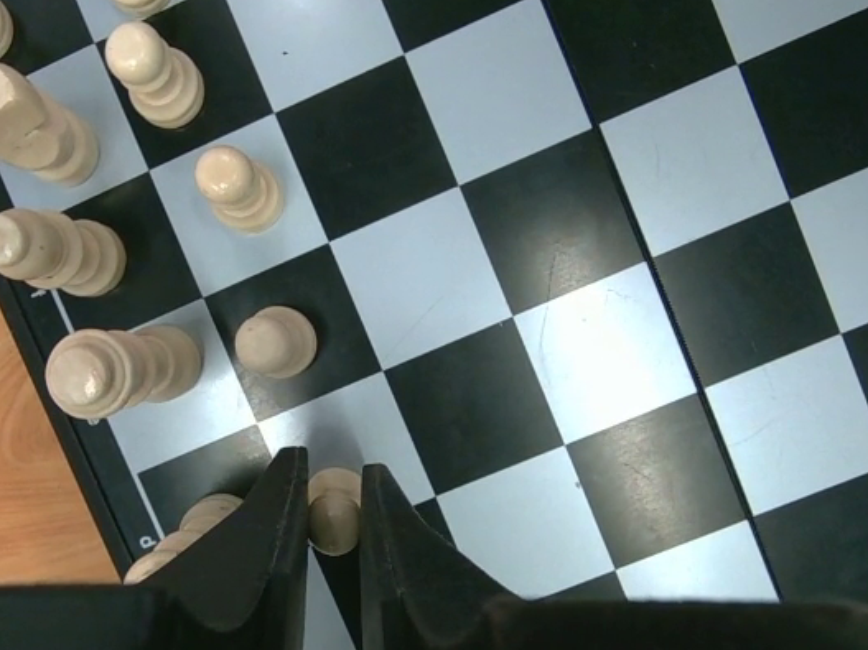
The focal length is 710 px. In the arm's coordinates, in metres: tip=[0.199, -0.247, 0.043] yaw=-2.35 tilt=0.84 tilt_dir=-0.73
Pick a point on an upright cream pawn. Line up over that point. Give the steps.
Upright cream pawn: pixel (336, 499)
Going straight down, the gripper lands at: (339, 465)
Offset right in the image ~ 0.001 m
Offset up in the image ~ -0.004 m
Image right, in the arm's axes = (cos(yaw), sin(yaw)) = (cos(-2.35), sin(-2.35)) = (-0.703, -0.711)
Image up, in the arm's axes = (-sin(yaw), cos(yaw)) = (0.711, -0.703)
Move = offset right * image right + offset up * image up = 0.001 * (-0.703, -0.711) + (-0.004) * (0.711, -0.703) = (-0.004, 0.002) m
Goal = tip + move = (0.199, -0.247) + (-0.004, 0.002) = (0.195, -0.245) m
Distance to move = sqrt((-0.004)**2 + 0.002**2) = 0.004 m
Already lined up (within 0.02 m)? 0.004 < 0.02, so yes
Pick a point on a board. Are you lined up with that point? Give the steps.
Board: pixel (616, 315)
Going straight down, the gripper lands at: (339, 465)
Offset right in the image ~ 0.061 m
Offset up in the image ~ 0.035 m
Image right, in the arm's axes = (cos(yaw), sin(yaw)) = (cos(-2.35), sin(-2.35)) = (-0.703, -0.711)
Image up, in the arm's axes = (-sin(yaw), cos(yaw)) = (0.711, -0.703)
Move = offset right * image right + offset up * image up = 0.061 * (-0.703, -0.711) + 0.035 * (0.711, -0.703) = (-0.018, -0.068) m
Goal = tip + move = (0.199, -0.247) + (-0.018, -0.068) = (0.181, -0.315) m
Distance to move = sqrt((-0.018)**2 + (-0.068)**2) = 0.070 m
Lined up (within 0.02 m)? 0.070 >= 0.02, so no
